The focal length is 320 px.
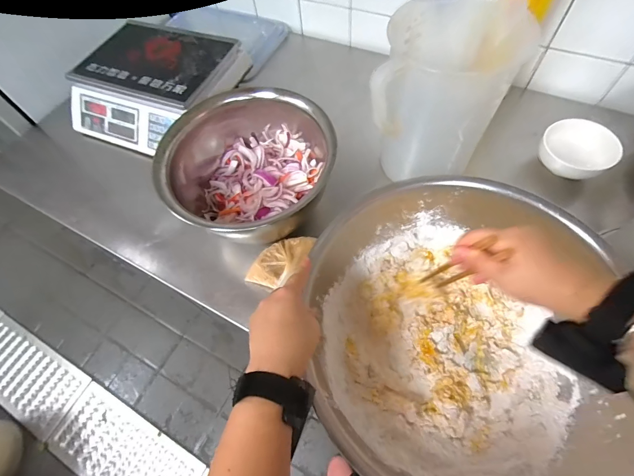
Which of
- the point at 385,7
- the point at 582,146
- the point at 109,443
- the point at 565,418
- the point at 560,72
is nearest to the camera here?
the point at 565,418

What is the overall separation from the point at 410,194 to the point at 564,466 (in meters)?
0.37

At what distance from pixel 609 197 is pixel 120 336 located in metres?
1.66

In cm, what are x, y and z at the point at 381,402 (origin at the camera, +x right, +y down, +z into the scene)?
(8.6, 22.1, 43.4)

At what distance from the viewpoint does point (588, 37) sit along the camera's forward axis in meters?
0.62

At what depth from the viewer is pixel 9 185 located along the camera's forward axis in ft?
2.38

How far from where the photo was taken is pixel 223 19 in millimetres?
957

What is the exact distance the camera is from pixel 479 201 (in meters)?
0.48

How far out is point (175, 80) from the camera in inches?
26.60

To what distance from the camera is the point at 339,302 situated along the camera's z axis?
1.650 ft

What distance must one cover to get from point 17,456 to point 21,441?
0.05 metres

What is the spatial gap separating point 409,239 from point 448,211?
75 millimetres

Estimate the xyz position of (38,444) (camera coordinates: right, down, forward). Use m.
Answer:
(-1.030, 0.763, 1.200)

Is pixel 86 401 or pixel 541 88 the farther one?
pixel 86 401

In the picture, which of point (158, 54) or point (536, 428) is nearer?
point (536, 428)

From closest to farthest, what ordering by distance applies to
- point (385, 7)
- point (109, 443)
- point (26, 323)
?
point (385, 7) < point (109, 443) < point (26, 323)

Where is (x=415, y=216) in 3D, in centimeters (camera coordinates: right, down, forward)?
(16.0, -3.5, 52.5)

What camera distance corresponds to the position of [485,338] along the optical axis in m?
0.49

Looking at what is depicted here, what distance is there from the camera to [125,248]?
2.118 ft

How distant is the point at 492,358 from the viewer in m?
0.48

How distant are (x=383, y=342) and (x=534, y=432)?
21.2 centimetres

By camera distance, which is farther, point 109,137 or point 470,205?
point 109,137

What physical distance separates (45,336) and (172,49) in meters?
1.37
